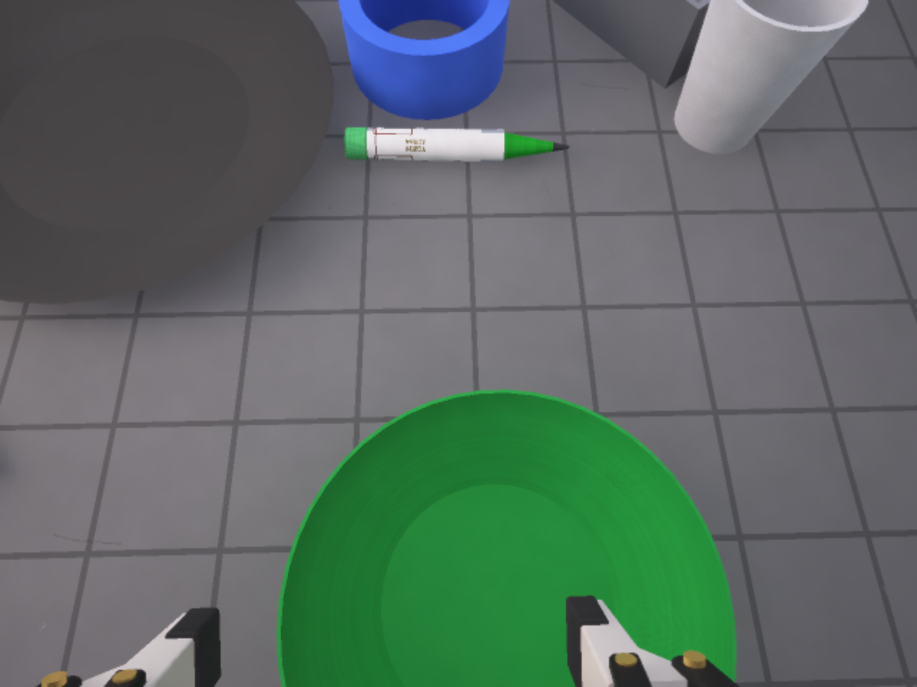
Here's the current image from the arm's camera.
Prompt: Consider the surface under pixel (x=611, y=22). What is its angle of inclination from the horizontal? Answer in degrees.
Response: 90

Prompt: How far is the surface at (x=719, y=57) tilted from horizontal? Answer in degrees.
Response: 84

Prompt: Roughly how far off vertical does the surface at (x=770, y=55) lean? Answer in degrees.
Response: 7

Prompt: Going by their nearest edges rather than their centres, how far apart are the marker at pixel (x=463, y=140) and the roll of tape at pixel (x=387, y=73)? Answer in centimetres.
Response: 1.8

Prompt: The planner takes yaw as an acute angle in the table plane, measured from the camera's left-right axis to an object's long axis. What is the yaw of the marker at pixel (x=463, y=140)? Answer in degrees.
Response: 1

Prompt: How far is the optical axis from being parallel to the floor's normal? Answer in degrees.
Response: 22

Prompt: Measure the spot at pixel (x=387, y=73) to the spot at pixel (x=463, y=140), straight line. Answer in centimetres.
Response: 5.9

